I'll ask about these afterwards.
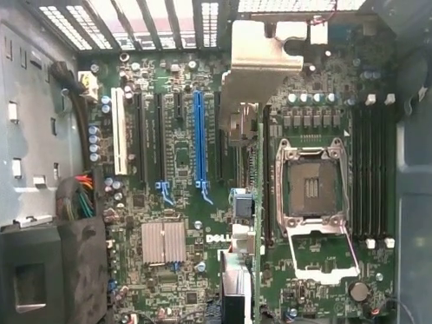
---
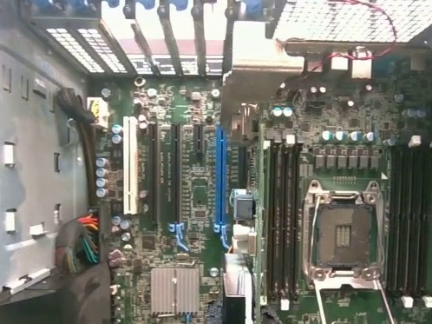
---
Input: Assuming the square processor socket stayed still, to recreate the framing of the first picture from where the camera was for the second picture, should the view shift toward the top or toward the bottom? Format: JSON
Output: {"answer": "toward the bottom"}
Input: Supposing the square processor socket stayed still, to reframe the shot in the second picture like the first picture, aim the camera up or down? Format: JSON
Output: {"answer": "down"}
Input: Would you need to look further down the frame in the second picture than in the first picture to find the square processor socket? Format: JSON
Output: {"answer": "yes"}
